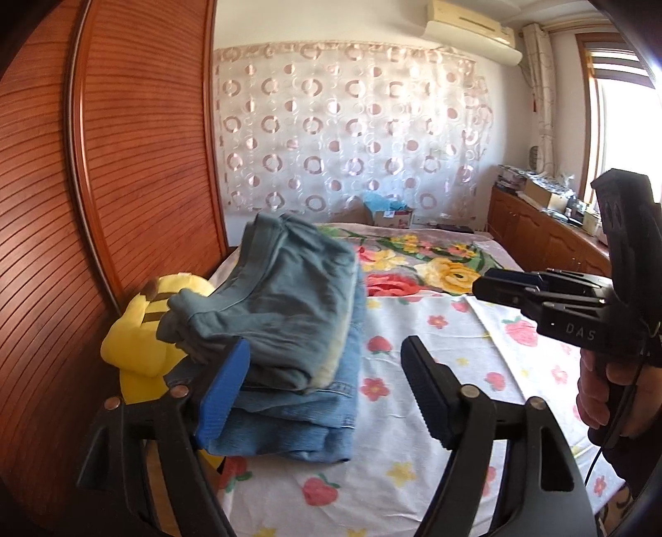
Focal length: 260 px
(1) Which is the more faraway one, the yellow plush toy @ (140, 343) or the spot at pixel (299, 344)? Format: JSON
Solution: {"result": "yellow plush toy @ (140, 343)"}
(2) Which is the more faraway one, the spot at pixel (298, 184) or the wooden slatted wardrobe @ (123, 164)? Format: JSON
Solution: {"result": "spot at pixel (298, 184)"}
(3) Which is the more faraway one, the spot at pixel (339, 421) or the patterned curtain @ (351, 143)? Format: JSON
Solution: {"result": "patterned curtain @ (351, 143)"}
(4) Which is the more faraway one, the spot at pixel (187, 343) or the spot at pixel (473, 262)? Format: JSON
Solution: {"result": "spot at pixel (473, 262)"}
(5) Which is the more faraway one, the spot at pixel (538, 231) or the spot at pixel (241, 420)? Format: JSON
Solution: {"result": "spot at pixel (538, 231)"}
